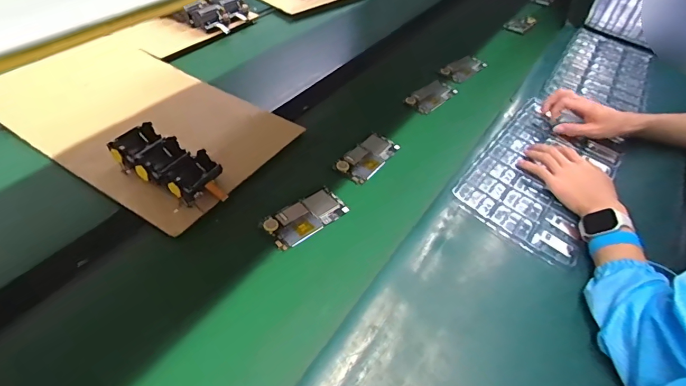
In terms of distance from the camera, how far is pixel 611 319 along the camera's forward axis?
48.8 cm

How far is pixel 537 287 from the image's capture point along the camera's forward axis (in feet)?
1.82

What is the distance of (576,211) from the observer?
2.125 feet

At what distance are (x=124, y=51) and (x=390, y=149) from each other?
572 millimetres

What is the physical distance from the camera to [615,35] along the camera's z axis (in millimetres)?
1113

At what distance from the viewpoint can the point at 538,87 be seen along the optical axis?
899mm

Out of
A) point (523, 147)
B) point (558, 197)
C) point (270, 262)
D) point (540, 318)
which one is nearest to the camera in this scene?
point (540, 318)

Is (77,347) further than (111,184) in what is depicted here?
No

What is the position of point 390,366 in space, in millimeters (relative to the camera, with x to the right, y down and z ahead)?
(53, 193, 461)

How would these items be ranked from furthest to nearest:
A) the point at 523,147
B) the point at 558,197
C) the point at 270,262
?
the point at 523,147, the point at 558,197, the point at 270,262

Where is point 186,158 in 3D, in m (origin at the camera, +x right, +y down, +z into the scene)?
(-0.237, -0.052, 0.629)

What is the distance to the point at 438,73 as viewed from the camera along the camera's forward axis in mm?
943

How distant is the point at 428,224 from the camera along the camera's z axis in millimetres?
628

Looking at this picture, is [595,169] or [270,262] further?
[595,169]

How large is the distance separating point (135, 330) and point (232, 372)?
0.607ft

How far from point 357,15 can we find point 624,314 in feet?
3.26

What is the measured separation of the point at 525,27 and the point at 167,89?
0.92m

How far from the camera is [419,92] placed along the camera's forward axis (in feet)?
2.86

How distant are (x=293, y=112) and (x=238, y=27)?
324mm

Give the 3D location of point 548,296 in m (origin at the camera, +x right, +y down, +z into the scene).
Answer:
(0.271, 0.136, 0.547)

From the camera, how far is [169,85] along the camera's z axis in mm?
815

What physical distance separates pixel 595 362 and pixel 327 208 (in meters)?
0.39

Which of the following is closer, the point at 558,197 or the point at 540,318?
the point at 540,318
